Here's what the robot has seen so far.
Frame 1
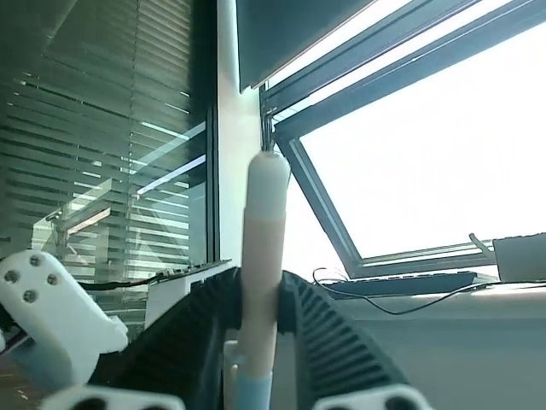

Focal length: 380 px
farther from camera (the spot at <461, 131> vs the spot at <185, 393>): spot at <461, 131>
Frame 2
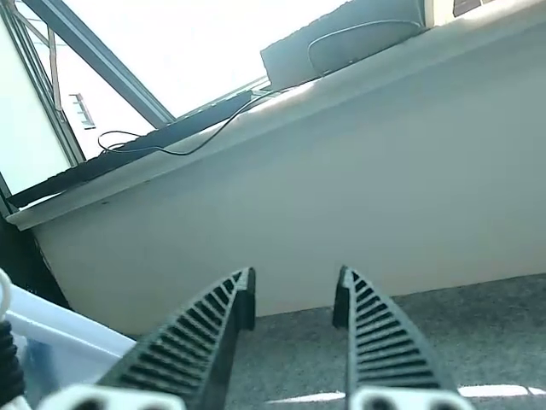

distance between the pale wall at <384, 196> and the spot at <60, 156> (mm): 654
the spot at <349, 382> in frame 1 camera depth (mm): 80
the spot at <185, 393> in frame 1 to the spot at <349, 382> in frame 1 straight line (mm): 33
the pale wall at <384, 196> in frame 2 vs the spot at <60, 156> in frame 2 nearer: pale wall at <384, 196> in frame 2
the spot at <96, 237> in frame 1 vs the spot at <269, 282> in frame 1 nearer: spot at <269, 282> in frame 1
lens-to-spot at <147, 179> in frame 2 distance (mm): 506
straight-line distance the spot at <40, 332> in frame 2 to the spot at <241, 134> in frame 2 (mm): 291
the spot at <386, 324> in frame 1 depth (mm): 510
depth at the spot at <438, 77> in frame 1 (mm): 734
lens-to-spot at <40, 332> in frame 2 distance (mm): 189
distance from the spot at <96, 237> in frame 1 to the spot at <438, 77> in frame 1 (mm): 704
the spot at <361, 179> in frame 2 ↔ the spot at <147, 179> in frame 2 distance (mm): 277
